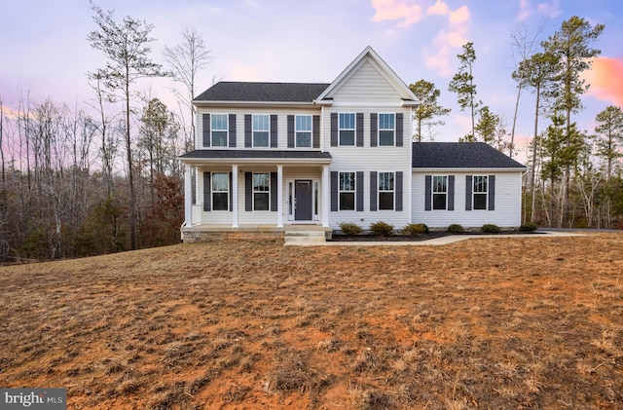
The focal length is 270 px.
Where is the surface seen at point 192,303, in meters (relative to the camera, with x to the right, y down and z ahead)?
(-1.98, 1.63, 4.55)

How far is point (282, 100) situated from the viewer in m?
12.4

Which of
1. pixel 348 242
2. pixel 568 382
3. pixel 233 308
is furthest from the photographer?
pixel 348 242

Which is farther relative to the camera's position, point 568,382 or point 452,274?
point 452,274

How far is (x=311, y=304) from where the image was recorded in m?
4.44

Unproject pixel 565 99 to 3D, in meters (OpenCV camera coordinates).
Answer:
(17.29, -7.17, 18.69)

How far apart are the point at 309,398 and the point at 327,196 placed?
31.5ft

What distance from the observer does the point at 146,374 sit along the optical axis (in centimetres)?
256

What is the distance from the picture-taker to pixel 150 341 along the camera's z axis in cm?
322

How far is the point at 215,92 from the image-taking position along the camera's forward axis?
507 inches

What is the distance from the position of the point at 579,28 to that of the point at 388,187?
18296mm

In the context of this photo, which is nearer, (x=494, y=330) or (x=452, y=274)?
(x=494, y=330)

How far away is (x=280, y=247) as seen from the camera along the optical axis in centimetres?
958

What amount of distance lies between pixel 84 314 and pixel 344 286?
4242 mm

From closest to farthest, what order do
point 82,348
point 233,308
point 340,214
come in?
point 82,348
point 233,308
point 340,214

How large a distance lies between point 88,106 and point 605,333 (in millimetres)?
24447

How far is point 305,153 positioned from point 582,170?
2617cm

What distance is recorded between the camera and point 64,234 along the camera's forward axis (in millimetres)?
14906

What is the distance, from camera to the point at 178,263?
7703mm

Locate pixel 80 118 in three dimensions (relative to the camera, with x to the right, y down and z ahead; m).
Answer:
(-15.76, -5.91, 18.69)

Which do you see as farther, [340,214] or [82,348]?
[340,214]

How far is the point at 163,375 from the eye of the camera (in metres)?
2.56

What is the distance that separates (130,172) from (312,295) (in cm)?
1518
